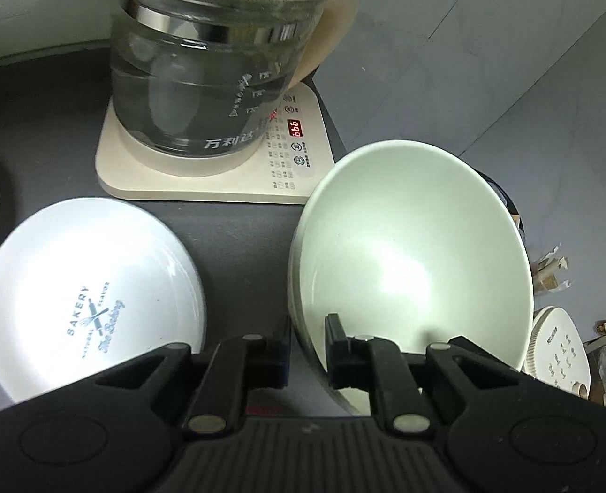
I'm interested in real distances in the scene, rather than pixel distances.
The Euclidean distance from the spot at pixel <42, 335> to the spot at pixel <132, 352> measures 7 cm.
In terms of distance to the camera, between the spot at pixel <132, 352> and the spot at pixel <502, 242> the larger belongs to the spot at pixel <132, 352>.
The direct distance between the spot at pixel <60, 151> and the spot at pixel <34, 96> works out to 10 cm.
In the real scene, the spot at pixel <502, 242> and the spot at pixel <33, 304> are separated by 32 cm, point to point.
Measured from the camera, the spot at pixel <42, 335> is 20 cm away.
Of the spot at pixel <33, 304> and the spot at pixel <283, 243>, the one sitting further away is the spot at pixel <283, 243>.
